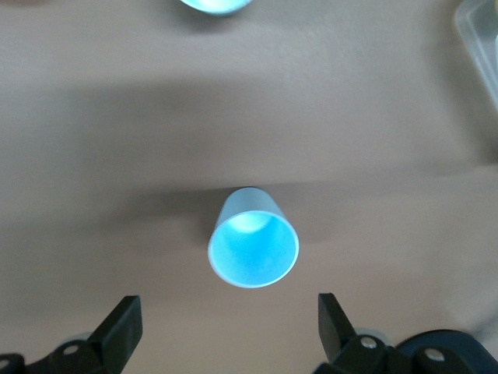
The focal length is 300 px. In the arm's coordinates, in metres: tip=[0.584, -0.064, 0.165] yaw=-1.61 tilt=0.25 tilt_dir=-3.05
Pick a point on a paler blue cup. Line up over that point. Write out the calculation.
Paler blue cup: at (253, 249)
Where the gripper would land: (233, 212)
Offset right in the image ≈ 0.018 m
Offset up in the image ≈ -0.055 m
Image right, in the arm's axes = (cos(yaw), sin(yaw)) = (cos(-1.61), sin(-1.61)) = (-0.039, -0.999)
Image up, in the arm's axes = (-sin(yaw), cos(yaw)) = (0.999, -0.039)
Move = offset right * image right + offset up * image up = 0.018 * (-0.039, -0.999) + (-0.055) * (0.999, -0.039) = (-0.056, -0.016) m
New position = tip + move = (0.584, -0.064) + (-0.056, -0.016) = (0.528, -0.080) m
Distance to move = sqrt((-0.056)^2 + (-0.016)^2) = 0.058 m
Lined up before moving (within 0.02 m)? 0.058 >= 0.02, so no
